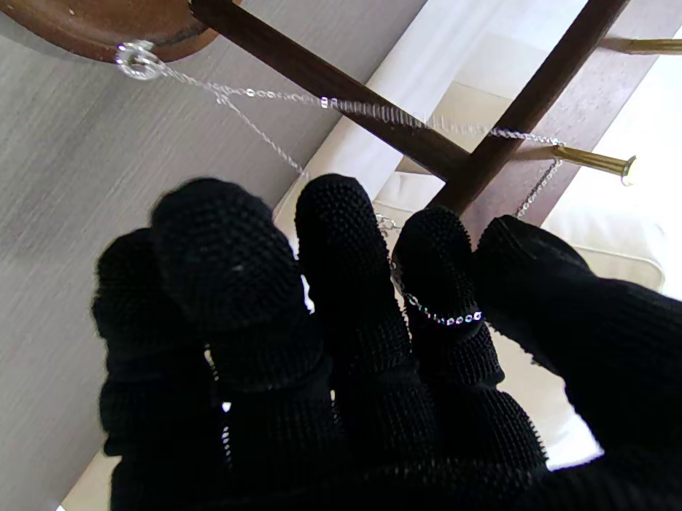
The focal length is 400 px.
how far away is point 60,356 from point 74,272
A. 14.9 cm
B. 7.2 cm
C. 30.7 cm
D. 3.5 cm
B. 7.2 cm
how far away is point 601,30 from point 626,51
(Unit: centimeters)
2.0 cm
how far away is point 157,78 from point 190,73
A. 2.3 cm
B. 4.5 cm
A. 2.3 cm
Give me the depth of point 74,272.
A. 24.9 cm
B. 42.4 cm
A. 24.9 cm
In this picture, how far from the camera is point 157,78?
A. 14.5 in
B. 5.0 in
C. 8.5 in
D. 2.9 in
C. 8.5 in
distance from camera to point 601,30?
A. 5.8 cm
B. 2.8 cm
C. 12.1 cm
C. 12.1 cm
